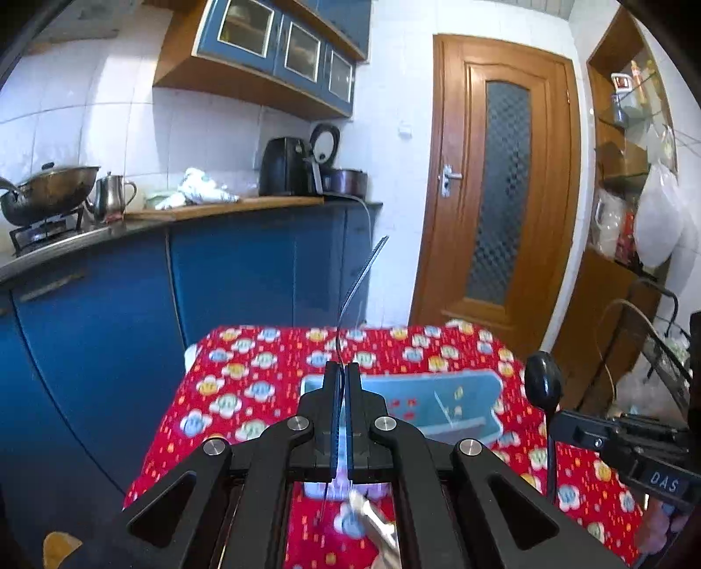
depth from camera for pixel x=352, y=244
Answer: approx. 133.2 cm
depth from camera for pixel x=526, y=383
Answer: approx. 14.2 cm
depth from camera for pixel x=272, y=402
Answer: approx. 32.7 cm
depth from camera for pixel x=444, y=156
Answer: approx. 123.2 cm
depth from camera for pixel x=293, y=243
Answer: approx. 90.6 cm
